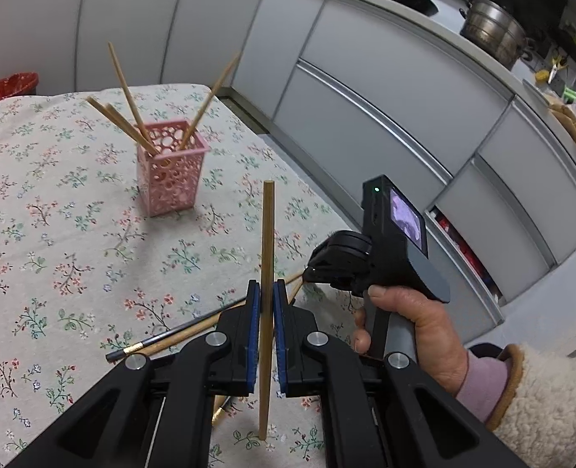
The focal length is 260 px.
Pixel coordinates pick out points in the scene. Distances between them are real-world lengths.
[request] Report the point-to-point distance between point [105, 360] and point [133, 75].
[reply] 1.105 m
[request] Looking at this photo, is point [160, 263] or the small lit screen near [408, 221] farther from where the picture was taken?
[reply] Point [160, 263]
[request] When you look at this picture and think about how far things are from the camera, which would you say is nearer, point [471, 252] or point [183, 105]?
[reply] Point [183, 105]
[request] Between point [263, 227] and point [133, 75], how much farther out is the latter?
[reply] 0.673 m
[request] What is the distance between the small lit screen near [408, 221] and point [263, 227], measured point to point?
[reply] 0.167 m
[request] Please tell me the depth of point [61, 314] as seen from the camera.
[reply] 0.178 m
[request] What's the distance from my viewpoint to point [105, 360]?
[reply] 0.177 m
